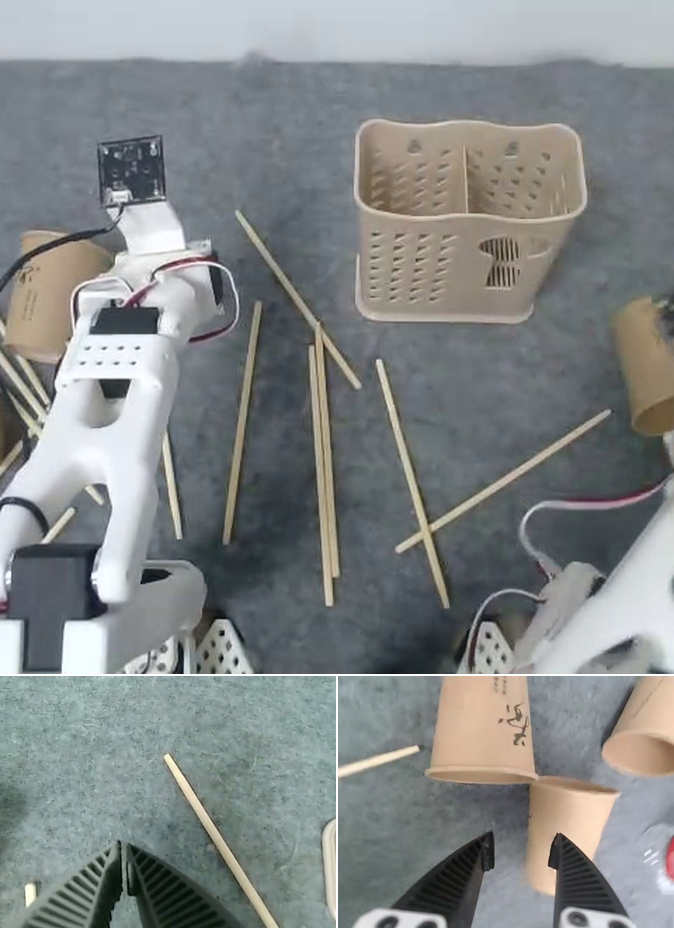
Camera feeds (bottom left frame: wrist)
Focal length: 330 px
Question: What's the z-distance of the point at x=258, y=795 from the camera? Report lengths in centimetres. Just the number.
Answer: 20.8

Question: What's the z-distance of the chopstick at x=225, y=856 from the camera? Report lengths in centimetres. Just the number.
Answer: 19.2

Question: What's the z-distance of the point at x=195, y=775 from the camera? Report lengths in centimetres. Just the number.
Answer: 20.5

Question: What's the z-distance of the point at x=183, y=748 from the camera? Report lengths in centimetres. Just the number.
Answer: 20.8

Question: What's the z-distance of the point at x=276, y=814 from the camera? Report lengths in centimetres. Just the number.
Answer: 20.7

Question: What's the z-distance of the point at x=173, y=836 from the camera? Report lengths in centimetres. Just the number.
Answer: 19.4

